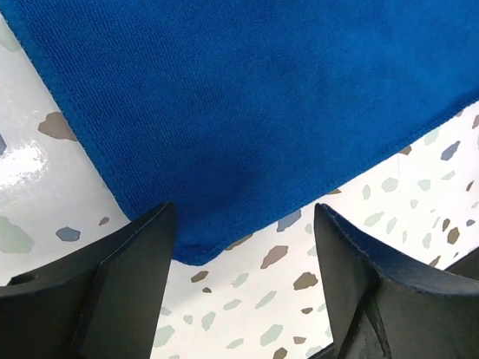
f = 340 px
tool tip to the blue towel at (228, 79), distance please
Measure in centimetres. -> approx 5.8 cm
